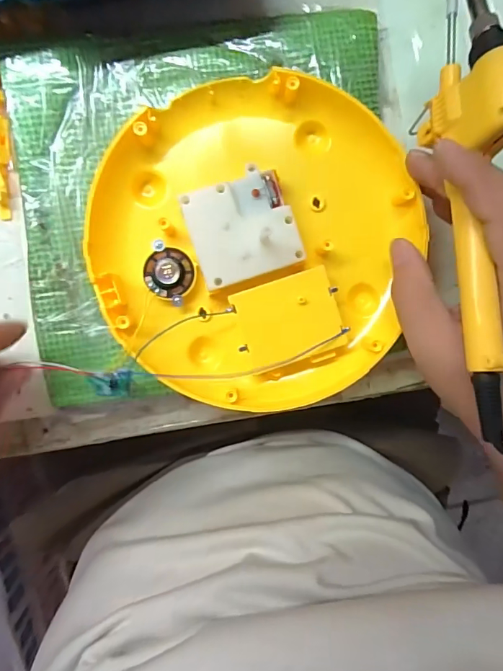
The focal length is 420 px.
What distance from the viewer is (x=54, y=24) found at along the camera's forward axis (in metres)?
0.236

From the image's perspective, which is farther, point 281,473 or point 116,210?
point 281,473

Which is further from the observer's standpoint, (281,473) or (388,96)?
(281,473)

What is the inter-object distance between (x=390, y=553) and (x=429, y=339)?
0.431 ft

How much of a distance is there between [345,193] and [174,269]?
0.364 ft

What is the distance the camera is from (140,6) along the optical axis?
9.65 inches

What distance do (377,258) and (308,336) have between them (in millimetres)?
64

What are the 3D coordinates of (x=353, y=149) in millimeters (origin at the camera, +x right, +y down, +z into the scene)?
(61, -111, 240)

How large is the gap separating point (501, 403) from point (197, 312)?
0.534 ft

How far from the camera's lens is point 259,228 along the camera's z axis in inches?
8.73

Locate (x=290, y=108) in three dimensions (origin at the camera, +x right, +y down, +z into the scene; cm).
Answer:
(2.3, -13.5, 23.9)

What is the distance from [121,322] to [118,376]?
3.0 centimetres

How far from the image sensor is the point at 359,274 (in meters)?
0.249

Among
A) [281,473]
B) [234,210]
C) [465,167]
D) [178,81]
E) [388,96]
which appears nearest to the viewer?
[465,167]

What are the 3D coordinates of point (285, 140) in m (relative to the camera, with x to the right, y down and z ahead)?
(0.020, -0.118, 0.245)

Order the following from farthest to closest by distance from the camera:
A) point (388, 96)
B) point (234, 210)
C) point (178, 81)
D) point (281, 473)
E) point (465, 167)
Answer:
1. point (281, 473)
2. point (388, 96)
3. point (178, 81)
4. point (234, 210)
5. point (465, 167)

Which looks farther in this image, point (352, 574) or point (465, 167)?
point (352, 574)

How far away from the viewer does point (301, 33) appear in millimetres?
244

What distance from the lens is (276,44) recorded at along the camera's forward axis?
0.242m

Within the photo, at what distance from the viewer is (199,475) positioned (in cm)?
32.3

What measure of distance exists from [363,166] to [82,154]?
0.167 metres

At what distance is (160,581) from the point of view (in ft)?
0.847

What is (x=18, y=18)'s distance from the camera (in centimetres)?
23.8
